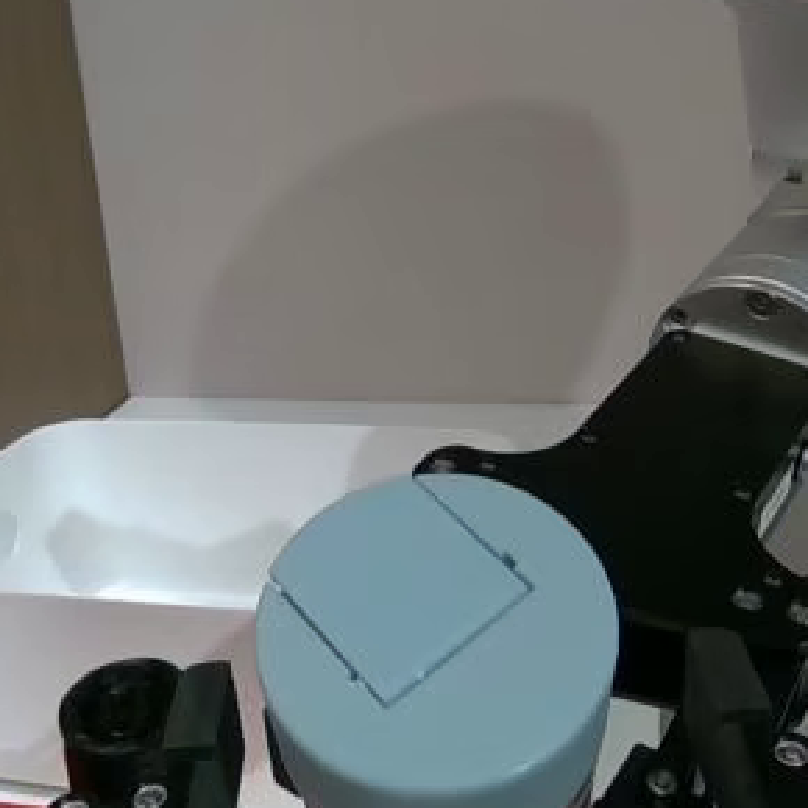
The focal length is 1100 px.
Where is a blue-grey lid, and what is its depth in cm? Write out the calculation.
Position in the image: (441, 614)
Edges: (260, 667), (614, 667)
Apparent size = 614 − 260 = 354 px
True size ≈ 4.9 cm
Distance from the camera = focal length × true size / apparent size = 1100 × 4.9 / 354 = 15.2 cm
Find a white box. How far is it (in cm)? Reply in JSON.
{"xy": [118, 539], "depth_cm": 67.7}
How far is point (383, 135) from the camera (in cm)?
91.4
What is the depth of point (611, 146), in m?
0.88
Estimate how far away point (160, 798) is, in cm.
14.9
